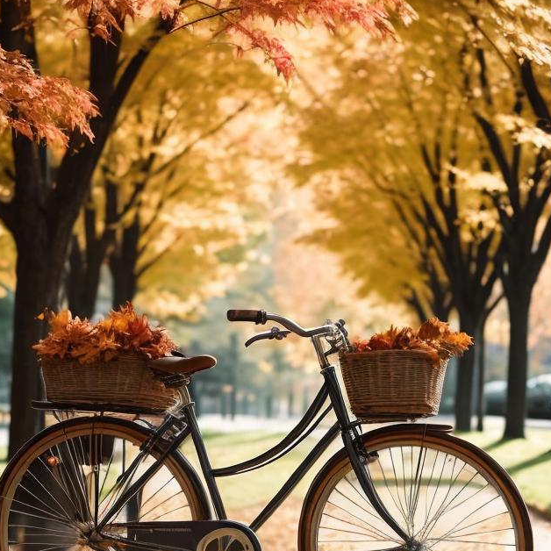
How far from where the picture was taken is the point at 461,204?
2191 centimetres

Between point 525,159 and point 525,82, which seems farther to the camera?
point 525,159

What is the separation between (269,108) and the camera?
17.8 meters

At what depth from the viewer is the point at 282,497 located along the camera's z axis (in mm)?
5056

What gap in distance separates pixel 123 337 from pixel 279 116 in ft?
52.0

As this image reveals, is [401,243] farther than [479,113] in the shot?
Yes

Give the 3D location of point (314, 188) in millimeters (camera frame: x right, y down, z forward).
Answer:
(801, -1797, 24038)

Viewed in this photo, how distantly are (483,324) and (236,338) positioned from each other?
83.7ft

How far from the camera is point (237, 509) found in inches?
463

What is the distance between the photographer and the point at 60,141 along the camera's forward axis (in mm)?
6697

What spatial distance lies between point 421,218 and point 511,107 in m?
5.92

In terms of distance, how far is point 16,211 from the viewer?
911 centimetres

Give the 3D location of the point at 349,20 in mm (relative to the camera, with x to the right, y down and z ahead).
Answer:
(429, -1481, 6843)

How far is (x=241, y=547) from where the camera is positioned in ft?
16.1

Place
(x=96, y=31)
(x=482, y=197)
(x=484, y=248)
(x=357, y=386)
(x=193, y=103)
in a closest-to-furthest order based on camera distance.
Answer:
(x=357, y=386) → (x=96, y=31) → (x=193, y=103) → (x=482, y=197) → (x=484, y=248)

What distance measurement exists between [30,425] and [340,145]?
37.2ft

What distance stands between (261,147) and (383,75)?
3194 millimetres

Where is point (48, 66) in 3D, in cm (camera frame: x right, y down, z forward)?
(-261, -240, 1330)

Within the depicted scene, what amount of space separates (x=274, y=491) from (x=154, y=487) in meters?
7.81

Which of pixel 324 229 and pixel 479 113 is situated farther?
pixel 324 229

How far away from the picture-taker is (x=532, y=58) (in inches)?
324

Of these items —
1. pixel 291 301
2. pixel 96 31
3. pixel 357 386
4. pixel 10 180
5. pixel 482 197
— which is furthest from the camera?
pixel 291 301

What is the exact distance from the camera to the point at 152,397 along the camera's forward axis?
505 centimetres
